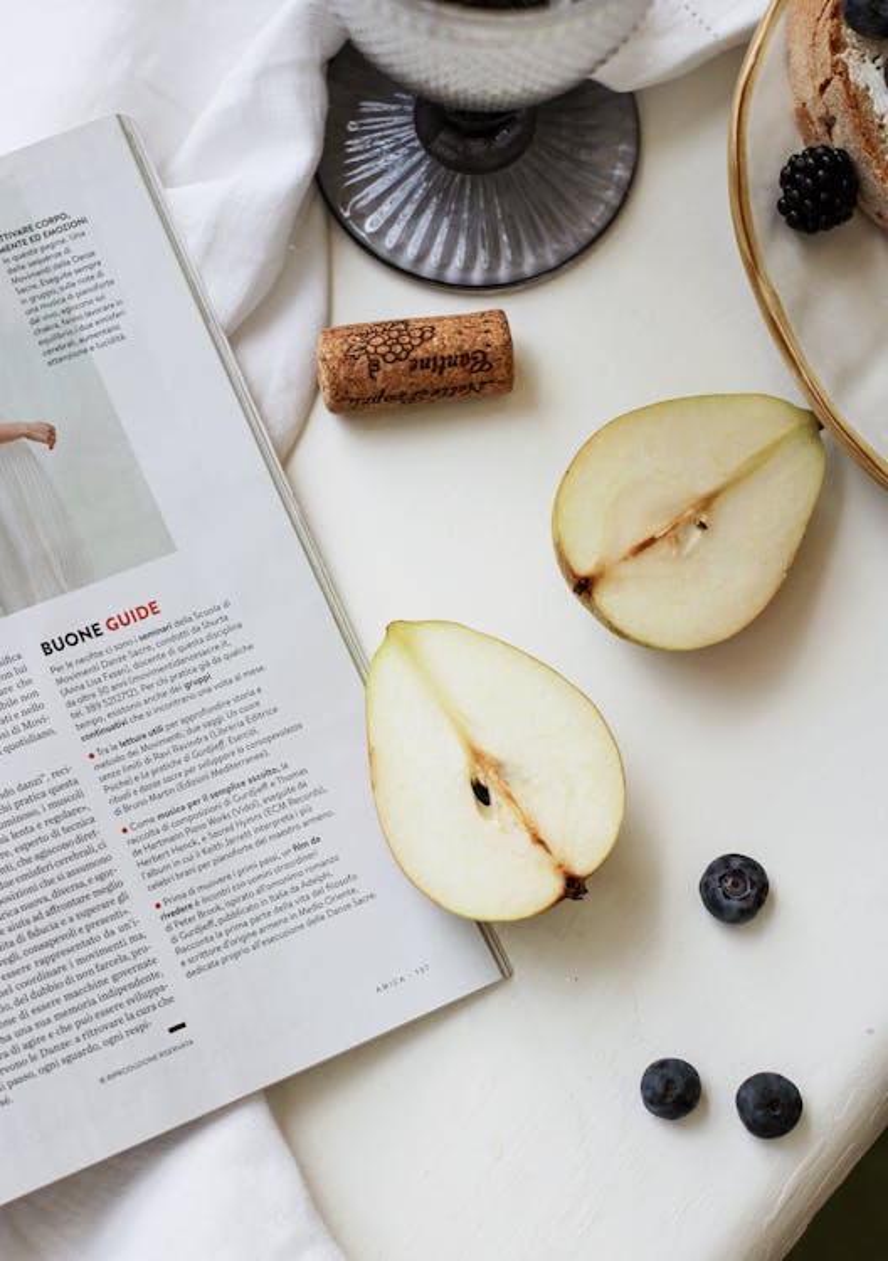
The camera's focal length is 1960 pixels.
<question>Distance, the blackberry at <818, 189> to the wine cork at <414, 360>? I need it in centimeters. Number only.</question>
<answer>9.6</answer>
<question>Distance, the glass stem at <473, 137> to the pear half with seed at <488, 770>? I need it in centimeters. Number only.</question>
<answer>14.8</answer>
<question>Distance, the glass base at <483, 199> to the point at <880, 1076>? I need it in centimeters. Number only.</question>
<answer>22.1</answer>
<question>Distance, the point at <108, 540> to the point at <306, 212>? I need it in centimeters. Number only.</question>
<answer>9.0</answer>
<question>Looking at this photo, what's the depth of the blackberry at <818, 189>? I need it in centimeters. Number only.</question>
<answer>43.0</answer>
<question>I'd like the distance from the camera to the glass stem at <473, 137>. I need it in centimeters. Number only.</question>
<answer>45.7</answer>
